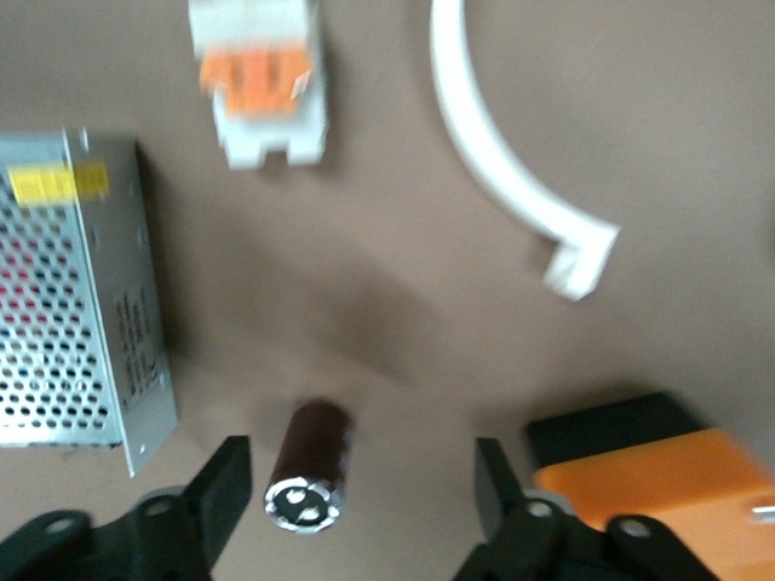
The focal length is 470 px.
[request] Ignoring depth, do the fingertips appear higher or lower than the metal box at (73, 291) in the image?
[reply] The fingertips are lower in the image.
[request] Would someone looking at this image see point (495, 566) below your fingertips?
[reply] Yes.
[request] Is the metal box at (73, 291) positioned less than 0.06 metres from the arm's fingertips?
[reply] no
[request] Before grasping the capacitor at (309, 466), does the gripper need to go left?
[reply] yes
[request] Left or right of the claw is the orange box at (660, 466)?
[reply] My answer: right.
